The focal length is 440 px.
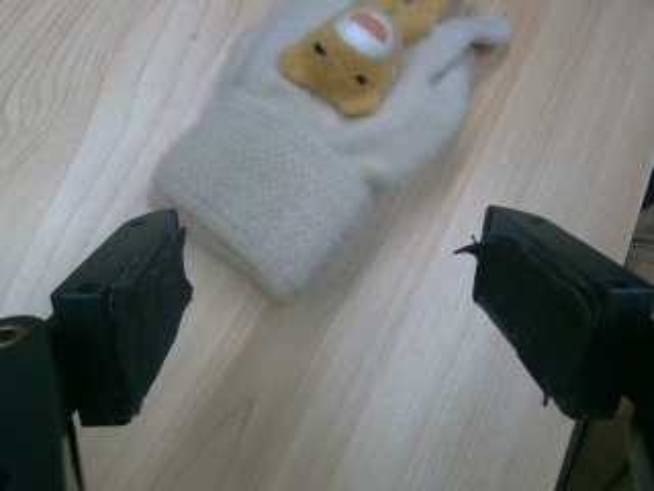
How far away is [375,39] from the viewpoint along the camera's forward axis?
155 mm

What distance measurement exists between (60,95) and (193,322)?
4.79 inches

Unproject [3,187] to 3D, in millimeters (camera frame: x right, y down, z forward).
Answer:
(-136, -25, 177)

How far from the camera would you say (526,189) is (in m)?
0.217

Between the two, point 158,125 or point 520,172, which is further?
point 520,172

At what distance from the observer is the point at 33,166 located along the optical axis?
0.596ft

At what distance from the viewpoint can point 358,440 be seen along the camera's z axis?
17.2 cm

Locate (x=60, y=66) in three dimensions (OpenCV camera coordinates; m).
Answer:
(-0.124, -0.083, 0.197)

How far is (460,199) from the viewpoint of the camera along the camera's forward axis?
209mm

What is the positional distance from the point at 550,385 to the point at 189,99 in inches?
7.27

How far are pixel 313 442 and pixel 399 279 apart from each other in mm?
75

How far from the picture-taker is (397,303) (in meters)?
0.190

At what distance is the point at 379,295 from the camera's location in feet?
0.622

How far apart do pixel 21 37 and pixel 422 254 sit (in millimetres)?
212

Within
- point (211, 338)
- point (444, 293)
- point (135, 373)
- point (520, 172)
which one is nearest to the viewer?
point (135, 373)

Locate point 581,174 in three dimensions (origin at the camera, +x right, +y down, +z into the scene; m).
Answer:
(0.125, -0.035, 0.224)

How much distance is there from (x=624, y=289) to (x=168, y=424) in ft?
0.498

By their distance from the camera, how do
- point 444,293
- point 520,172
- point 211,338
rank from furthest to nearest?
point 520,172 → point 444,293 → point 211,338

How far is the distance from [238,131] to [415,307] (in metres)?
0.104

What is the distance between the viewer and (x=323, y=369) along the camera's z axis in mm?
178

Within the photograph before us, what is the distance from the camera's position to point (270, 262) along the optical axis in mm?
171

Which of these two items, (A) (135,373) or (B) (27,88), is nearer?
(A) (135,373)

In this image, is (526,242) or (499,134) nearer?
(526,242)
